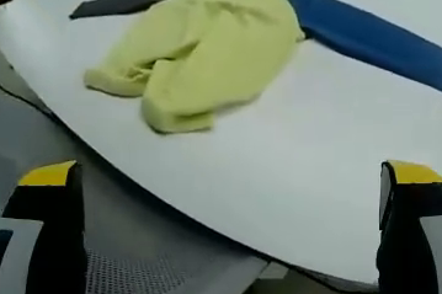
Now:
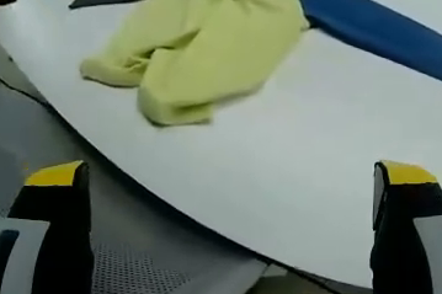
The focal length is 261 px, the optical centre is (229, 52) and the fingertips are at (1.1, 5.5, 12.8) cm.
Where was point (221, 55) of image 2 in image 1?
[220, 66]
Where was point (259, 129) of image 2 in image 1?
[258, 136]
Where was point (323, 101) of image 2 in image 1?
[319, 109]
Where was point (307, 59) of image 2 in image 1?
[303, 69]
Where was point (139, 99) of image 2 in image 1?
[142, 108]
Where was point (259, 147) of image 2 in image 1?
[258, 152]
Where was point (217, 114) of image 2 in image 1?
[218, 122]
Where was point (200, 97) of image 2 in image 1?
[200, 106]
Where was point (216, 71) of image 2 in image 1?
[215, 82]
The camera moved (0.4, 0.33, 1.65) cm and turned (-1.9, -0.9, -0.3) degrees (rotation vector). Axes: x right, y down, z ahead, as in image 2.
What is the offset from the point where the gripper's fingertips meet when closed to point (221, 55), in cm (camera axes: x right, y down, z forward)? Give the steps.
Same point in image 1: (220, 66)
Lens distortion: small
With the camera's turn undone = (220, 66) rotated by (1.9, 0.9, 0.3) degrees = (224, 57)
Shift in x = 224 - 221 = 3 px, too small to triangulate
Estimated depth ~ 37.1 cm
Right of the camera ~ -1.3 cm
Down from the camera ~ 0.5 cm
From the fingertips = (right, down, depth) - fingertips = (-1.3, 0.5, 37.1) - (1.1, 5.5, 12.8) = (-2.4, -5.0, 24.3) cm
Is that point where the fingertips would close? no
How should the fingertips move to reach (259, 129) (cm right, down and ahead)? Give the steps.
Same point in image 1: (258, 136)
Lens distortion: small
With the camera's turn undone = (258, 136) rotated by (1.9, 0.9, 0.3) degrees = (261, 127)
Shift in x = 261 - 259 = 2 px, too small to triangulate
Estimated depth ~ 27.6 cm
Right of the camera ~ 3.2 cm
Down from the camera ~ 8.5 cm
From the fingertips = (right, down, depth) - fingertips = (3.2, 8.5, 27.6) - (1.1, 5.5, 12.8) = (2.1, 3.0, 14.8) cm
Is that point where the fingertips would close? no
